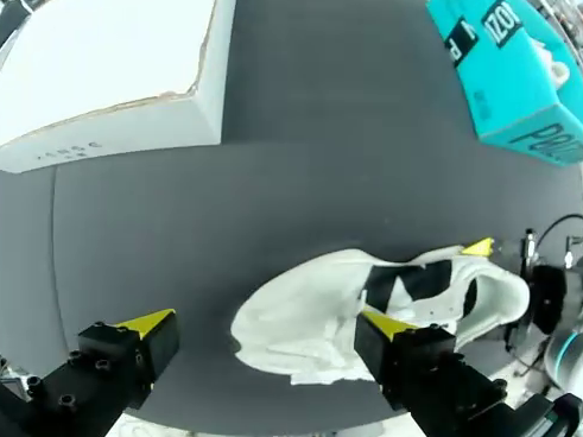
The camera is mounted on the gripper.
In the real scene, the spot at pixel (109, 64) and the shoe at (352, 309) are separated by 29 cm, point to point.
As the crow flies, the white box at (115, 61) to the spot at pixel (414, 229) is 34 cm.
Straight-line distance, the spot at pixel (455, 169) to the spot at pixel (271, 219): 24 cm.
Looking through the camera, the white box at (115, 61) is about 14 cm away.
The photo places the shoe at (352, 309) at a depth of 19 cm.
